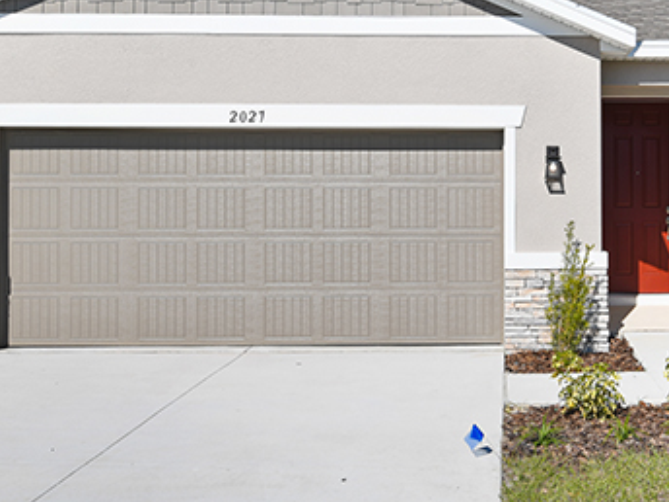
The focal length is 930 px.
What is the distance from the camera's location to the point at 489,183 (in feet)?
29.8

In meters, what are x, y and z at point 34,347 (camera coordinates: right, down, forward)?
(-2.84, 0.91, 10.03)

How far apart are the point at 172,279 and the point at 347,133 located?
87.3 inches

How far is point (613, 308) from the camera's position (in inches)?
423

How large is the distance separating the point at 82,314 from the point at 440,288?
11.5 feet

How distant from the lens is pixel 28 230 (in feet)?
32.6

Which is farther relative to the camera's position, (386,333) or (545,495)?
(386,333)

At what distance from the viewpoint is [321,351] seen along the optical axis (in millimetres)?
9348

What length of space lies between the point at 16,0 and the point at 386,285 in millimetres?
4450

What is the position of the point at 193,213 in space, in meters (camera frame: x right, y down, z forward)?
(-1.32, -0.39, 9.59)

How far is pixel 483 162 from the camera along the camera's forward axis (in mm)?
9074

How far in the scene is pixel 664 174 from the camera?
10820 mm

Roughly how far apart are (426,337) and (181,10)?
13.0 feet

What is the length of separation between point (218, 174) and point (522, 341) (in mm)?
3394

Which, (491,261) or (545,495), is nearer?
(545,495)

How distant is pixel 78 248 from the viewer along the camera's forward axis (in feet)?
32.3

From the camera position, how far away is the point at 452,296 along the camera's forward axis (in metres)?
9.24

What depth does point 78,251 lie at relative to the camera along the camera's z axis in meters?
9.85

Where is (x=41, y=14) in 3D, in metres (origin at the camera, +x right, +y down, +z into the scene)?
(-2.72, -2.28, 9.51)

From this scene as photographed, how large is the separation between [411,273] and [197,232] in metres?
2.13
